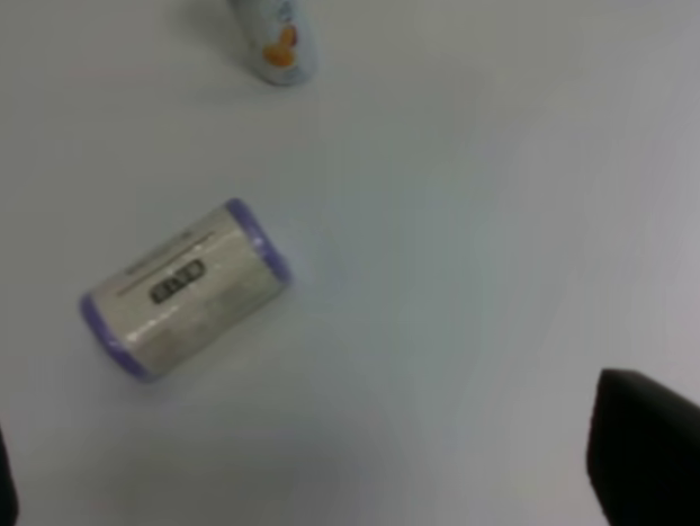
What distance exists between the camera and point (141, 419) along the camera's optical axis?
0.435 metres

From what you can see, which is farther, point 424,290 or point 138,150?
point 138,150

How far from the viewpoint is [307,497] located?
1.273 feet

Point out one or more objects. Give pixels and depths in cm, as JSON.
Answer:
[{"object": "bottle", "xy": [274, 41], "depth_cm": 50.0}, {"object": "roll", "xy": [182, 290], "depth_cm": 40.3}]

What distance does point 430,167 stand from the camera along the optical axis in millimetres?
473

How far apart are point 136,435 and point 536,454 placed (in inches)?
9.46

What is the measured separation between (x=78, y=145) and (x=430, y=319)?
324 millimetres

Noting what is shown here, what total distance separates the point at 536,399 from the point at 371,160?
0.201 meters

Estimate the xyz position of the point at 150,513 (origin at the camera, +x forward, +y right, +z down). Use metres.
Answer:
(0.406, -0.117, 0.146)

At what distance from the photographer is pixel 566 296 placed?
407 millimetres

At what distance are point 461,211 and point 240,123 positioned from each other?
0.190 m

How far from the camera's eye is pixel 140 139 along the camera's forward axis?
21.51 inches

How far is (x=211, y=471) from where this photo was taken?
0.408m

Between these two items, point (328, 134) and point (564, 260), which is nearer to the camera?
point (564, 260)

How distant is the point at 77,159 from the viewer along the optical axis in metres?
0.551

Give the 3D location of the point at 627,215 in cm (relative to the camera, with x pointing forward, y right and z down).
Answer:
(42.3, 16.9, -2.9)

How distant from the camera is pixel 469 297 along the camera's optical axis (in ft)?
1.381
